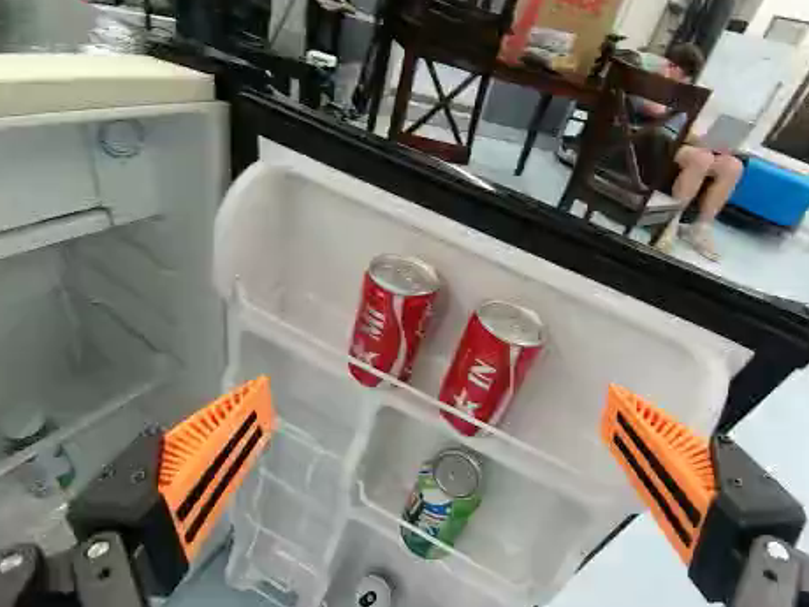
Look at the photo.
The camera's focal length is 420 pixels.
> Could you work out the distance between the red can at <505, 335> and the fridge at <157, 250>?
approx. 42 centimetres
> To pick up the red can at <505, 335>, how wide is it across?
approx. 5 centimetres
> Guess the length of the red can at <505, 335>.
approx. 9 centimetres
